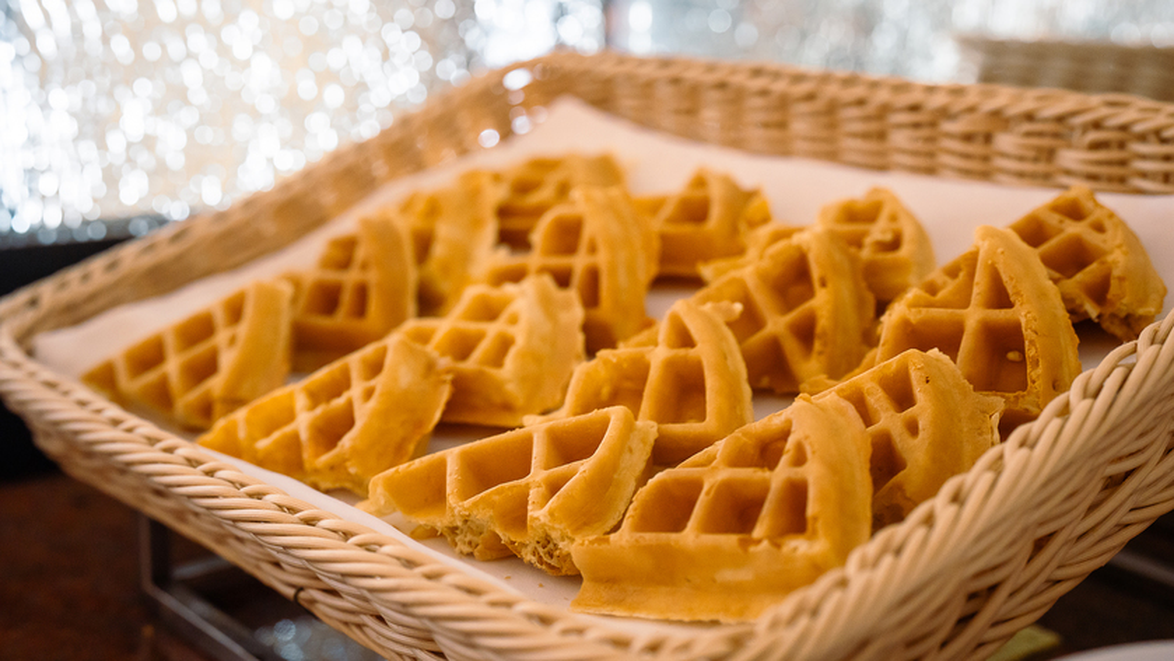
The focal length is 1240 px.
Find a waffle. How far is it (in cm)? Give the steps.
Pixel: (736, 520)
Endpoints: (577, 609), (868, 450)
Apparent span = sqrt((868 - 577)^2 + (609 - 450)^2) = 332 px
Real span ≈ 7.8 cm
Depth = focal length * real span / apparent span = 1240 * 7.8 / 332 = 29.1 cm
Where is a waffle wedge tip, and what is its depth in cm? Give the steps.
Pixel: (525, 488)
Endpoints: (368, 510), (648, 462)
Apparent span = sqrt((648 - 368)^2 + (510 - 462)^2) = 284 px
Real span ≈ 7.7 cm
Depth = focal length * real span / apparent span = 1240 * 7.7 / 284 = 33.6 cm
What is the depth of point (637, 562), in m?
0.296
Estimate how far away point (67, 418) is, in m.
0.402
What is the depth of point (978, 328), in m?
0.340
